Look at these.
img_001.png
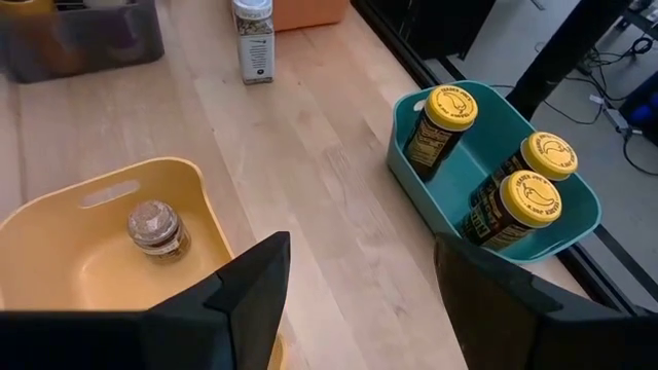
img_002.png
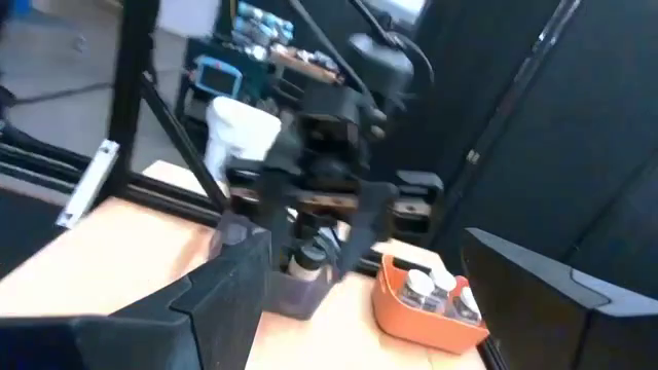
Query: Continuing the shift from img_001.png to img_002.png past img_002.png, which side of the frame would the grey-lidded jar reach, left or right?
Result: right
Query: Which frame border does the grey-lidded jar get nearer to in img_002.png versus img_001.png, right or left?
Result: right
